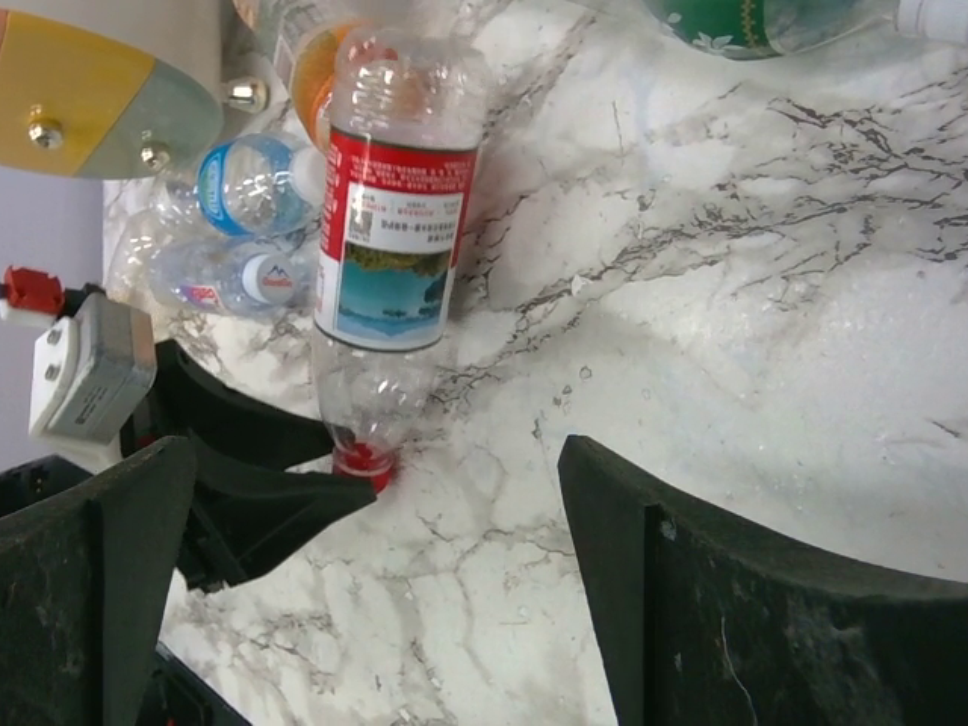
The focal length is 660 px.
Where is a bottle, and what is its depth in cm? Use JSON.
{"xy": [409, 109], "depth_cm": 25.6}
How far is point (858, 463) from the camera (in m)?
0.20
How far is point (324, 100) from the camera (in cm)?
31.3
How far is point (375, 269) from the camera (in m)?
0.28
